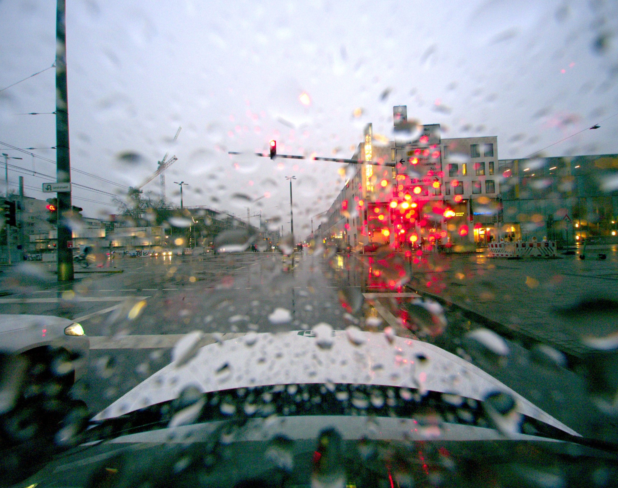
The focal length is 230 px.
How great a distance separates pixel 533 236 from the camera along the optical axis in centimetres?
1479

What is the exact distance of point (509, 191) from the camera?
47.4 meters

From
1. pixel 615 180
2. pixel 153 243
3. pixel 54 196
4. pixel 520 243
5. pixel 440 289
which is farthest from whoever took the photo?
pixel 153 243

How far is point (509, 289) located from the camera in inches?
257

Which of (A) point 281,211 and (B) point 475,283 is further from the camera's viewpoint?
(A) point 281,211

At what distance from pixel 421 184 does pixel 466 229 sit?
4579cm

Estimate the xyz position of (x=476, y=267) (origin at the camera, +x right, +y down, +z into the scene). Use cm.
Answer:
(787, 118, 1117)

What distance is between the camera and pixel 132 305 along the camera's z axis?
20.2 ft

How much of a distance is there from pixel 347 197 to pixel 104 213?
54685 millimetres

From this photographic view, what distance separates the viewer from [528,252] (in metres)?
14.9

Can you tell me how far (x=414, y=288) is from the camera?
295 inches

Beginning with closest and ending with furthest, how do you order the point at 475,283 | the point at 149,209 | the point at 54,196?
the point at 475,283 < the point at 54,196 < the point at 149,209

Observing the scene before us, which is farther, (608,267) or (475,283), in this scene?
(608,267)

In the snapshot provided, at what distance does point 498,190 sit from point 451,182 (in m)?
45.5

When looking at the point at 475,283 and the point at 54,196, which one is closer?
the point at 475,283

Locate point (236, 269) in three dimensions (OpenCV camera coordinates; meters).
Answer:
(-4.60, 1.60, 13.90)

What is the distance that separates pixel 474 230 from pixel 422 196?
11.9m

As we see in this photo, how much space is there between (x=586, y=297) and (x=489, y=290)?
1.74 m

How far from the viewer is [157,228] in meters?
69.9

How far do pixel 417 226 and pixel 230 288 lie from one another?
143 feet

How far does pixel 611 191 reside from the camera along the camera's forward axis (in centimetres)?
4668

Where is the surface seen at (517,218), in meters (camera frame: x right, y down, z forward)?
(13.33, -1.58, 15.10)

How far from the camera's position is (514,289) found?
6496 mm
